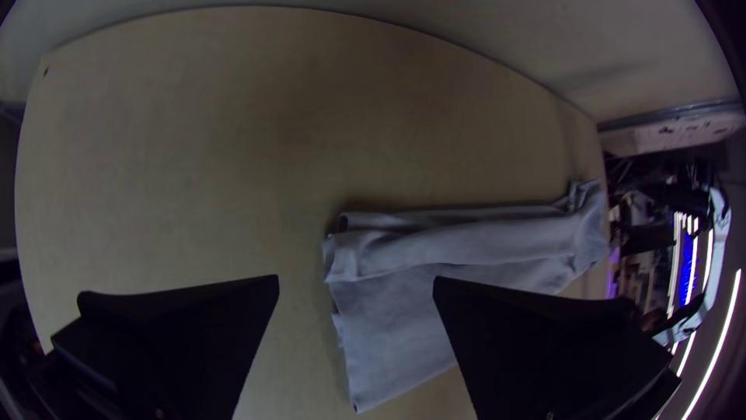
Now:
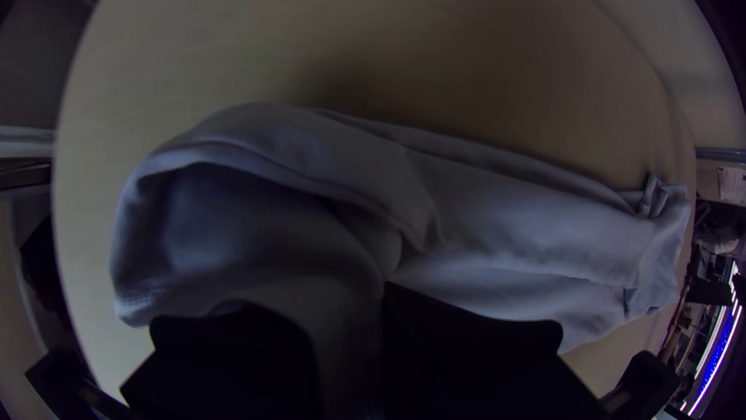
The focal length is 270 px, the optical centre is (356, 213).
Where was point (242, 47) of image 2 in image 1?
[151, 216]
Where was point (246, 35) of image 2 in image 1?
[150, 205]
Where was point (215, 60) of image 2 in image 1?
[135, 229]
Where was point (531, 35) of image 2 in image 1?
[380, 127]
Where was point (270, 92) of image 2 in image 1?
[180, 252]
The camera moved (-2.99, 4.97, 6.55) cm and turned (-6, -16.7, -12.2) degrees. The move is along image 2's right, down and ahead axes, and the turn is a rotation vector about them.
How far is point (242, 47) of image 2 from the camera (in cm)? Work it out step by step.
Match in image 1: (151, 216)
Lens distortion: too large to triangulate
Depth by eye ≈ 11.6 cm
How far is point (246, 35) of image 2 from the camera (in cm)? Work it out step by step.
Match in image 1: (150, 205)
Lens distortion: too large to triangulate
Depth by eye ≈ 11.5 cm
